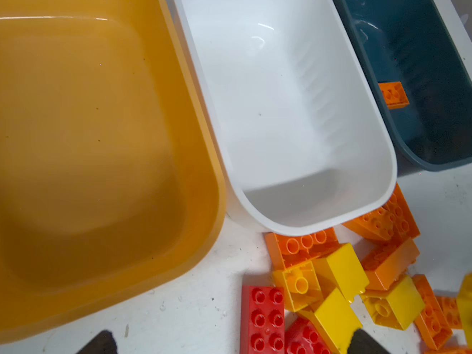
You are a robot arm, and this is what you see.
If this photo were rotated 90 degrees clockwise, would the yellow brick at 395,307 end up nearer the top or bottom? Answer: bottom
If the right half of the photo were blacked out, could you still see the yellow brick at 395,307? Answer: no
